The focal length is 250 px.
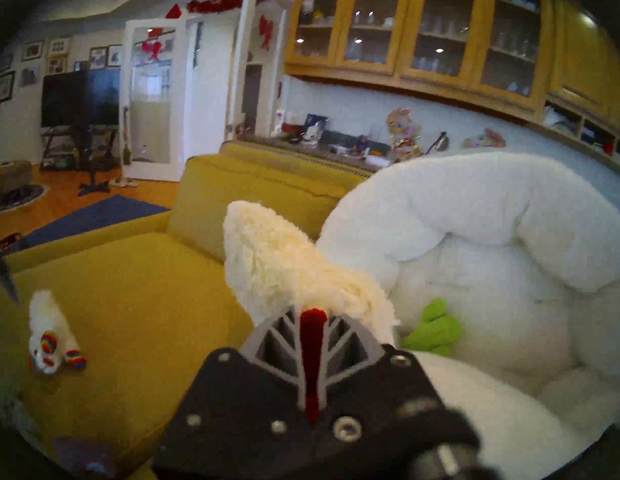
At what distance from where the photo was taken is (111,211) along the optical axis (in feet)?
6.73

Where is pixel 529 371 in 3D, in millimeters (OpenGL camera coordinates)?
(320, -191, -289)

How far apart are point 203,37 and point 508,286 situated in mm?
3894

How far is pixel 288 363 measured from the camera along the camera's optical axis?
3.19 inches

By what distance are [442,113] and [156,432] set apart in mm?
2074

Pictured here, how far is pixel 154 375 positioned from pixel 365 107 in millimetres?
2043

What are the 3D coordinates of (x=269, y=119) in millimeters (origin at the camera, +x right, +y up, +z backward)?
(-347, 1040, -2071)

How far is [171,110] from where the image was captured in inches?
112.49

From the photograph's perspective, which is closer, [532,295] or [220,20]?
[532,295]

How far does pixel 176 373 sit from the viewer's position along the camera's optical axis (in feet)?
1.18

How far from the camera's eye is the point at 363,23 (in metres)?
1.42

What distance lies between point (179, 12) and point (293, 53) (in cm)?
219.2

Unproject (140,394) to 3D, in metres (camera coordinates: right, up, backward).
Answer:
(-0.249, -0.228, -0.311)

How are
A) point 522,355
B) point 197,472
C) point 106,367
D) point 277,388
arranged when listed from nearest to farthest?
point 197,472, point 277,388, point 522,355, point 106,367

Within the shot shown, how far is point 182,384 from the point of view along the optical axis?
0.35 metres

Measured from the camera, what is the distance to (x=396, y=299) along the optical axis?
1.392 ft

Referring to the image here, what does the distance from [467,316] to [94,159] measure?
4.45 meters

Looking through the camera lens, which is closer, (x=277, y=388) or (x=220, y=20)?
(x=277, y=388)

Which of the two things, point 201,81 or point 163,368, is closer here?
point 163,368

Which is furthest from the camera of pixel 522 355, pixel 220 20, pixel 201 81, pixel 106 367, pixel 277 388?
pixel 201 81

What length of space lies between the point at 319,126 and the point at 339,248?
5.761 feet

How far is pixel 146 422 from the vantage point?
0.29 meters

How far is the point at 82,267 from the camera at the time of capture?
19.99 inches
